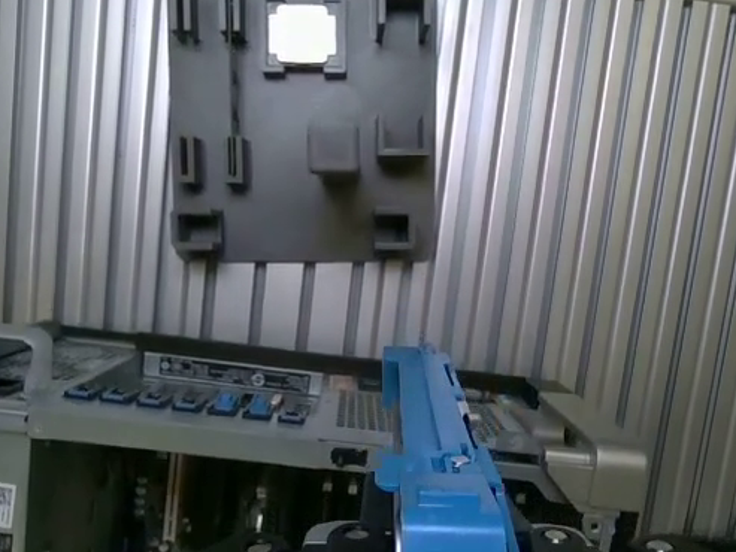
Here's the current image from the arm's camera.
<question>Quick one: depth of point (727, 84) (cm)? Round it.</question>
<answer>49 centimetres</answer>
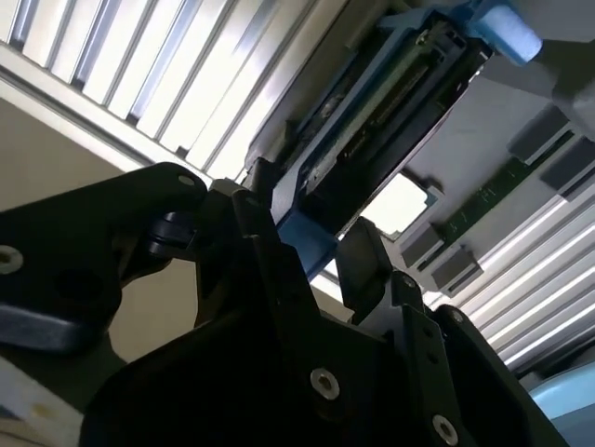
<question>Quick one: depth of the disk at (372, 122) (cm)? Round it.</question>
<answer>11 centimetres</answer>
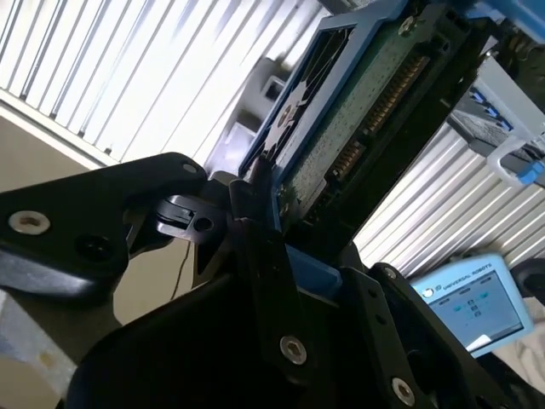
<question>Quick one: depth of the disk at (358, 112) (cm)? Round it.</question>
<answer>11 centimetres</answer>
